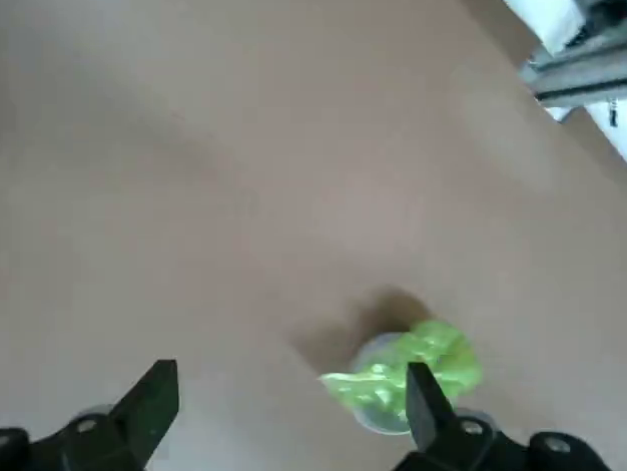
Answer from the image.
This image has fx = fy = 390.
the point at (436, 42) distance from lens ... 15 inches
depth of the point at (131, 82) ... 14 inches
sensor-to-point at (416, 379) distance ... 5 inches
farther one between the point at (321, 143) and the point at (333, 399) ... the point at (333, 399)
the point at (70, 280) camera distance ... 16 inches
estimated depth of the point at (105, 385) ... 17 inches
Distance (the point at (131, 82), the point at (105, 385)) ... 13 inches
